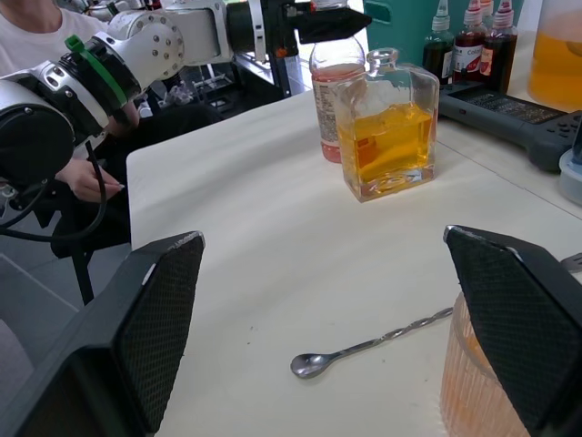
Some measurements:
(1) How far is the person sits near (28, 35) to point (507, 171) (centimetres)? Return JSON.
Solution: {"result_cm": 104.0}
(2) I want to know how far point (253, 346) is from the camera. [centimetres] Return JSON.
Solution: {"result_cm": 27.4}
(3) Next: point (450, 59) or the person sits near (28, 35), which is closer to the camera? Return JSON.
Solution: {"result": "point (450, 59)"}
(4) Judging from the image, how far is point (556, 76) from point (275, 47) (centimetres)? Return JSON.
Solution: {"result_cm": 34.7}
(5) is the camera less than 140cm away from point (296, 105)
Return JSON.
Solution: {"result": true}
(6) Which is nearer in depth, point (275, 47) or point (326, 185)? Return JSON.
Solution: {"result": "point (275, 47)"}
